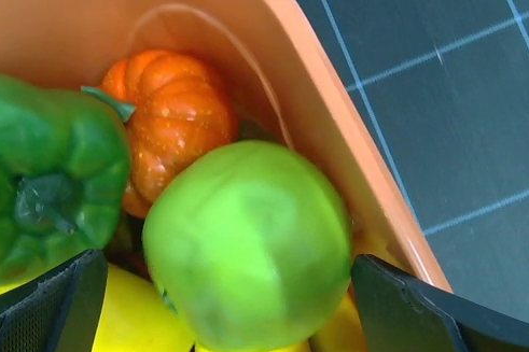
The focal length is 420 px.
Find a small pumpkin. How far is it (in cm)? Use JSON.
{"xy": [184, 117], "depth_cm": 18.0}
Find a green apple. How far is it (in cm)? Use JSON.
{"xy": [246, 234], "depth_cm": 13.3}
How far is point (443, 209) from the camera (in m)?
0.28
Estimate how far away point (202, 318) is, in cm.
14.2
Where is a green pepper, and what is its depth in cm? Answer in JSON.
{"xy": [18, 166], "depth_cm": 13.8}
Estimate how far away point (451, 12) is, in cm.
27.6
